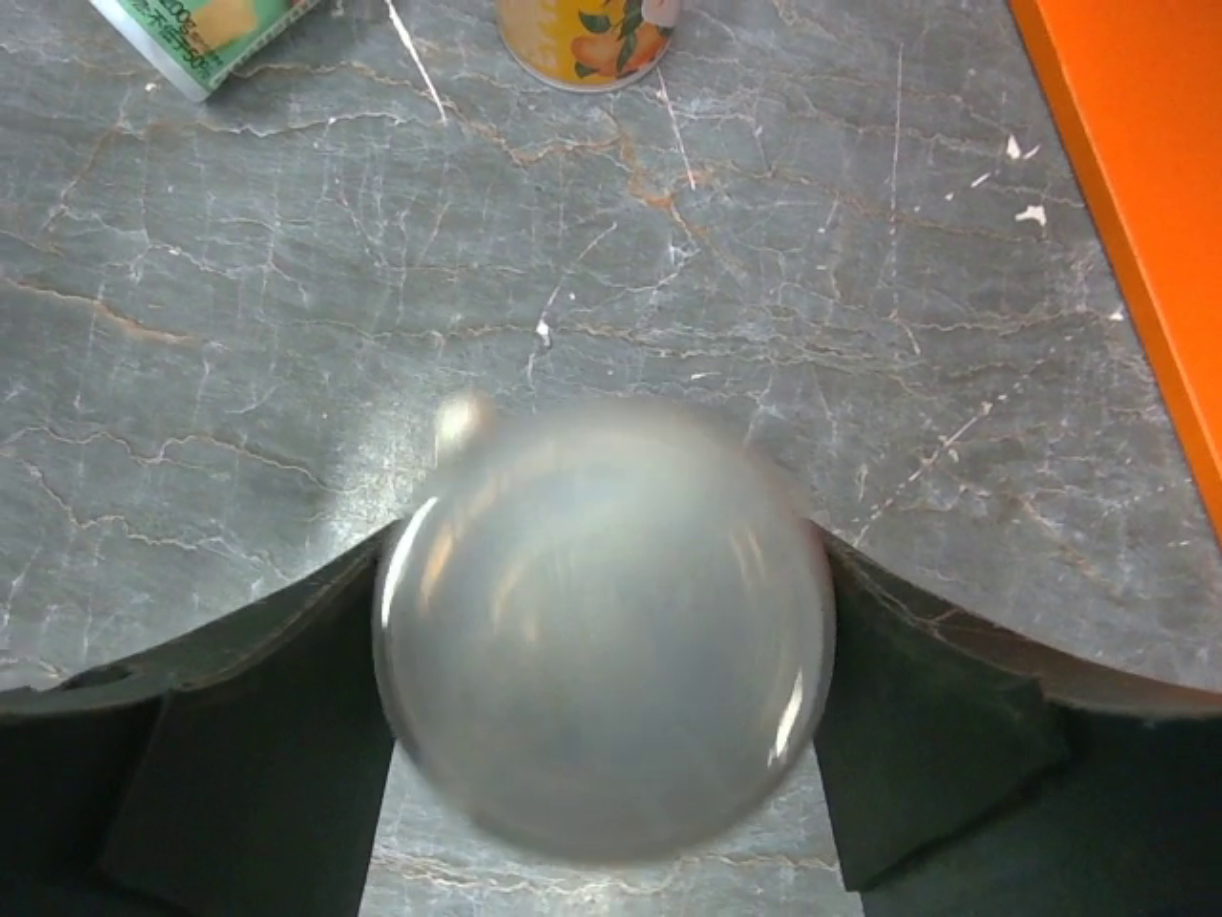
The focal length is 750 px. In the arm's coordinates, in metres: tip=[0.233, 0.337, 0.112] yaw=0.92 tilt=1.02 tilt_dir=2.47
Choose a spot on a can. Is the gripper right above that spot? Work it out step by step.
Can: pixel (583, 46)
Going straight down, the gripper lands at: (601, 545)
Offset right in the picture ≈ -0.005 m
Offset up in the picture ≈ 0.156 m
Picture right, in the arm's axes = (cos(yaw), sin(yaw)) = (cos(0.92), sin(0.92)) = (0.606, 0.796)
Picture up, in the arm's axes = (-sin(yaw), cos(yaw)) = (-0.796, 0.606)
Move = offset right × picture right + offset up × picture up = -0.005 × (0.606, 0.796) + 0.156 × (-0.796, 0.606) = (-0.127, 0.091) m
Target = tip + move = (0.233, 0.337) + (-0.127, 0.091) = (0.106, 0.428) m
Distance to move = √((-0.127)² + 0.091²) = 0.156 m
Lined up (within 0.02 m)? 0.156 ≥ 0.02, so no
